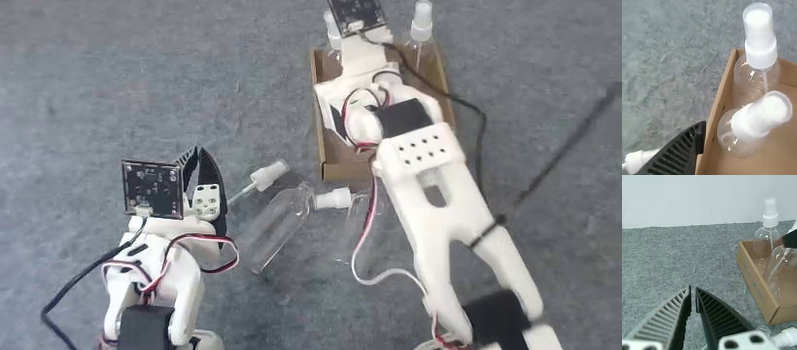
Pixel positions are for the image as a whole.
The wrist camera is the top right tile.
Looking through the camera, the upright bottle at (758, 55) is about five inches away.
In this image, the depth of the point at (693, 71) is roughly eleven inches.
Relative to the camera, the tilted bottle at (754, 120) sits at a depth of four inches.
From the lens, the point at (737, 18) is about twelve inches away.
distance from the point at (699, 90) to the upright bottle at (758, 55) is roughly six inches
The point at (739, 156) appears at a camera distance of nine inches.
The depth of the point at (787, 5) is thirteen inches.
